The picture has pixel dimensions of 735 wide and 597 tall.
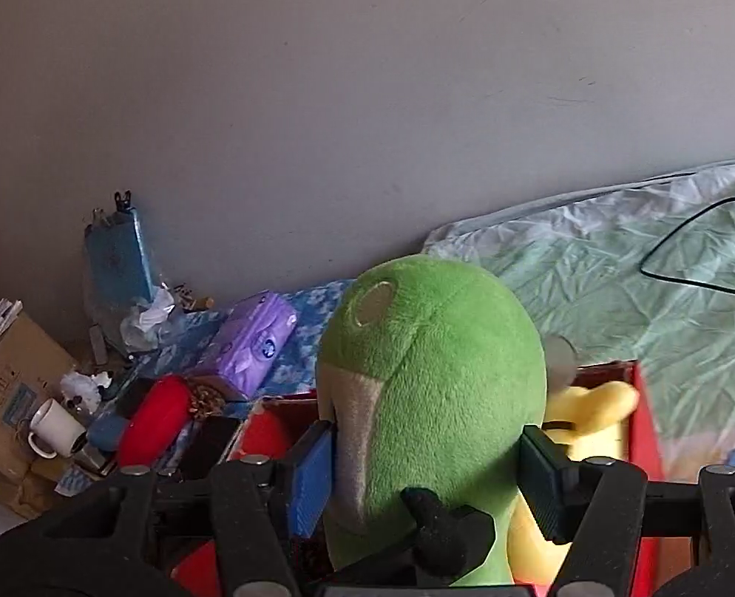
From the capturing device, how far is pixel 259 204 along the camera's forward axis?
2.999 ft

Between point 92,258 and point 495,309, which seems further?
point 92,258

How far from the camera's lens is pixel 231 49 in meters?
0.722

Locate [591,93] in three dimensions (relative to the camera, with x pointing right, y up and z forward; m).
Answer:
(0.256, 0.241, 0.573)

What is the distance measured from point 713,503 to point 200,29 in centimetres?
83.1

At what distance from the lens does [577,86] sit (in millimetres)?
575

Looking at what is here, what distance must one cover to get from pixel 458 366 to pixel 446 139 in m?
0.619

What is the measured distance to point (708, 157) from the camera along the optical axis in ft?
1.816

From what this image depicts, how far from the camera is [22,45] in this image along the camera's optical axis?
871 mm

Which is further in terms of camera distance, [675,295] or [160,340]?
[160,340]

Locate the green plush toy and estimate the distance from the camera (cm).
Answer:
(428,406), 12.5 cm

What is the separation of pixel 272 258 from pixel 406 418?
898mm

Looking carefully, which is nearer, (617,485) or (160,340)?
(617,485)

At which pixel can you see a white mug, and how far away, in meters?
(55, 428), 0.937 meters

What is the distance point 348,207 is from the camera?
0.845 meters

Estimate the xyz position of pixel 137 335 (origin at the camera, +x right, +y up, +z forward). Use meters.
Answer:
(-0.481, -0.076, 1.079)

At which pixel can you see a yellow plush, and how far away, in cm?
(598, 413), 22.8 cm

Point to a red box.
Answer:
[642, 435]

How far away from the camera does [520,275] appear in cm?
60.9

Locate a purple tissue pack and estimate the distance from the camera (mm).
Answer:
(254, 343), 754 mm

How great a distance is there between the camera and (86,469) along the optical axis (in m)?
0.862

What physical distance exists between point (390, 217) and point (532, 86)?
1.006 feet
